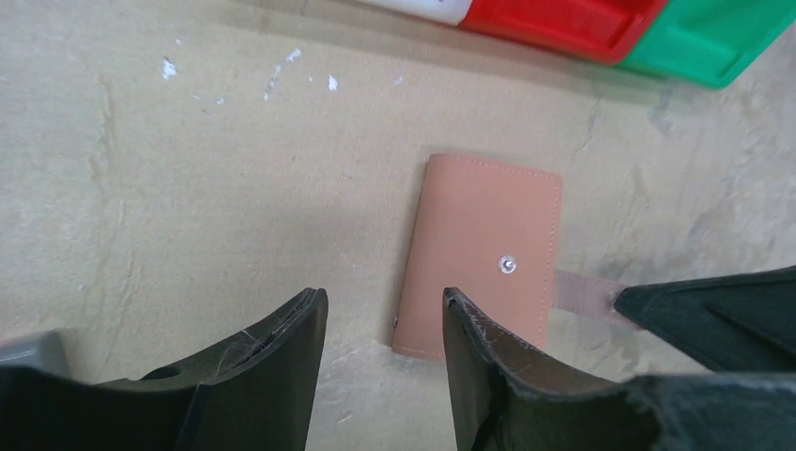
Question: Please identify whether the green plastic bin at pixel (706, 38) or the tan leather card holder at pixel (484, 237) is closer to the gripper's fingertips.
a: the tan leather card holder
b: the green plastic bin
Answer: a

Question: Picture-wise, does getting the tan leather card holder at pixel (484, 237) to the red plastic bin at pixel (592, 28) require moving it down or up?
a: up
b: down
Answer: a

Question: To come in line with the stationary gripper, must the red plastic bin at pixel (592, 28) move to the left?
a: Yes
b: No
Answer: a

